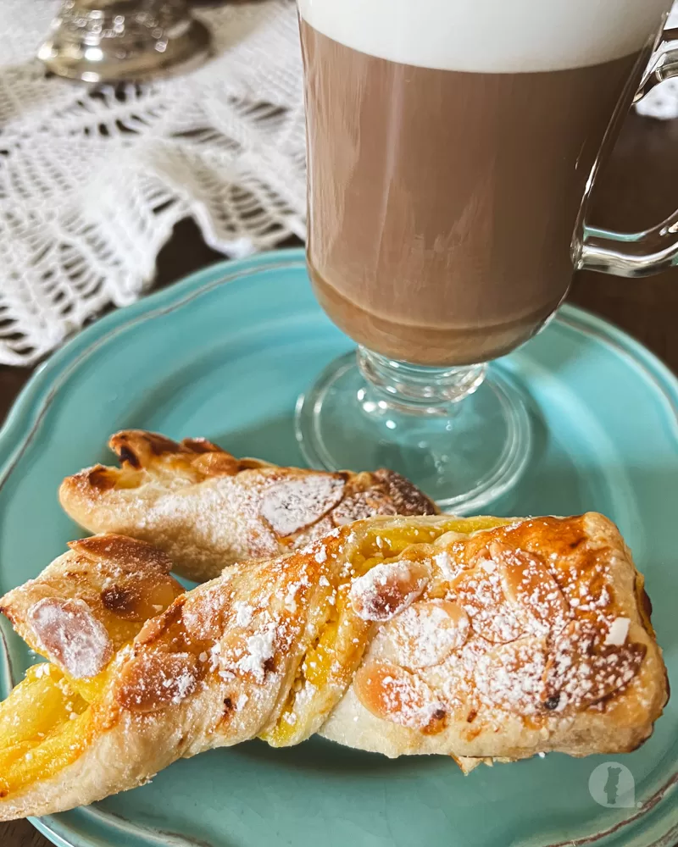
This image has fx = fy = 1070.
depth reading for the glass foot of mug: 34 centimeters.
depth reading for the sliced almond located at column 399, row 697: 21 centimeters.
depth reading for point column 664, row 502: 28 centimeters.
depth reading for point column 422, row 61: 23 centimeters.
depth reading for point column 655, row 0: 22 centimeters.
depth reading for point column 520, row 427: 33 centimeters.
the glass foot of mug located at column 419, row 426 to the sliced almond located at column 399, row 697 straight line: 14 centimeters.
